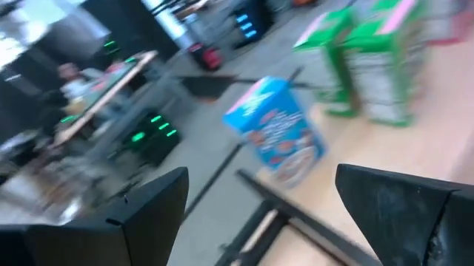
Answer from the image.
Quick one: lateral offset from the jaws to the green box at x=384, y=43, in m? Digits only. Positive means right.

+0.120

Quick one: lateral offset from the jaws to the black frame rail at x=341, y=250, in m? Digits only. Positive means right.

+0.088

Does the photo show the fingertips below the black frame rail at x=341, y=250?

no

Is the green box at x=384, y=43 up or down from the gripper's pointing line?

up

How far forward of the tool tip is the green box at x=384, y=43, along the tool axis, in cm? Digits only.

13.4

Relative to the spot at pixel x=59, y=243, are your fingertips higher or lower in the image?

higher

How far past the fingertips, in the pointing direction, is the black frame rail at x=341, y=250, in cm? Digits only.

8.1

